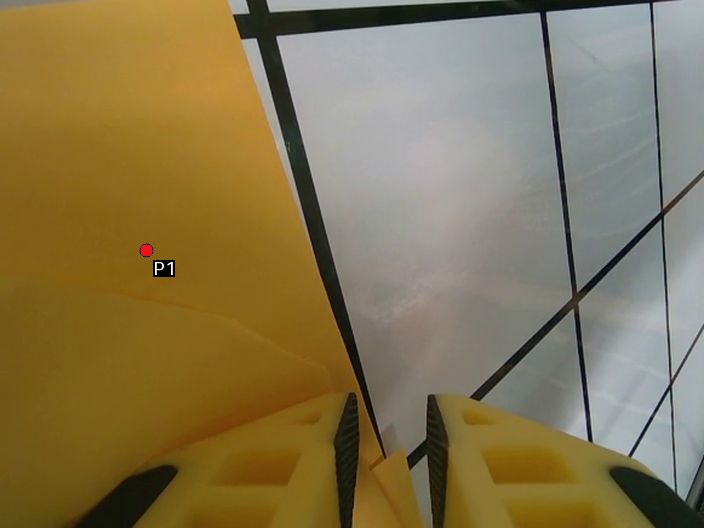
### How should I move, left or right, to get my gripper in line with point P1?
left

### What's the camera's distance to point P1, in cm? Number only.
7.0

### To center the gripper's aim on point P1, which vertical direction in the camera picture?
up

